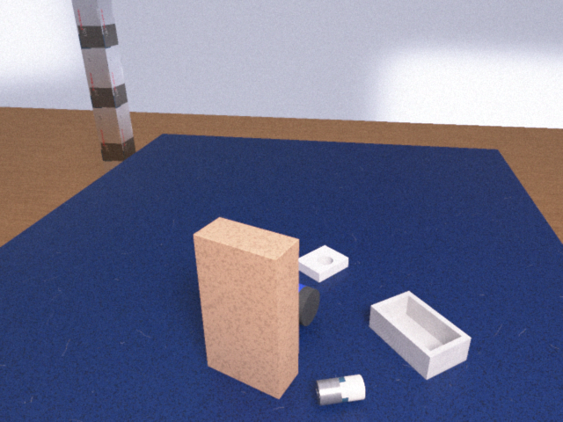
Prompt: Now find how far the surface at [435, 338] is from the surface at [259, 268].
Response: 28.4cm

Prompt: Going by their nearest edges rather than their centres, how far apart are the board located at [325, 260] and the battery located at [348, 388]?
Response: 20.6cm

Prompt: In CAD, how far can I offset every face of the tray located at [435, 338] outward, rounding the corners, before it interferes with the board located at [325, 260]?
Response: 11.8cm

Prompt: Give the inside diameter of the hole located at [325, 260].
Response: 2.6cm

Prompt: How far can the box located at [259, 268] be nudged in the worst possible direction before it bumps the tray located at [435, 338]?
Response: 12.5cm

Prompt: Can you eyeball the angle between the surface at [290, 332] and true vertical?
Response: 0°

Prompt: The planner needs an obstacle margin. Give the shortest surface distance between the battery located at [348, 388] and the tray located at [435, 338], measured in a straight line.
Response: 7.6cm

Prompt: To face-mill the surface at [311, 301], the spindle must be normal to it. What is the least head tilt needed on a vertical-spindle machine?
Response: 89°

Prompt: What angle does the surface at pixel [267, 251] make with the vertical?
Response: 88°

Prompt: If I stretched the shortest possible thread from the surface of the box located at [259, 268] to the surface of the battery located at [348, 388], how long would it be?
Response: 3.0cm

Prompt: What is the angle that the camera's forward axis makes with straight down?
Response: 64°

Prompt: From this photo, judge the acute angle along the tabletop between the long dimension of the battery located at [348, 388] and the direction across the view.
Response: 9°

